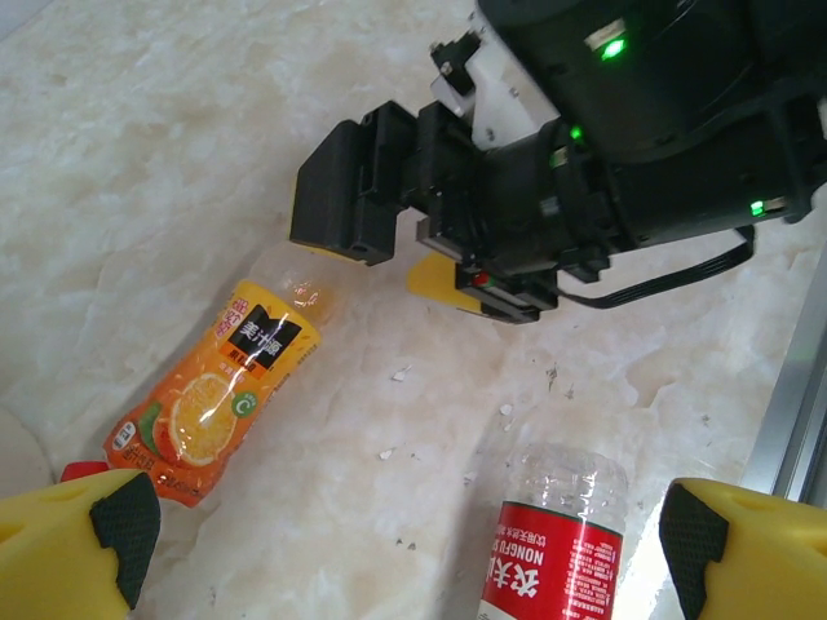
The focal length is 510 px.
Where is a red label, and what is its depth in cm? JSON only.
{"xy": [552, 565], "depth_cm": 23.7}
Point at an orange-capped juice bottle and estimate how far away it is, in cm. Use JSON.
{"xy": [182, 433], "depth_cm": 26.7}
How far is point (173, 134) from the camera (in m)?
0.420
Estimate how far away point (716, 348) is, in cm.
34.2
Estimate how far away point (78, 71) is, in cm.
44.9
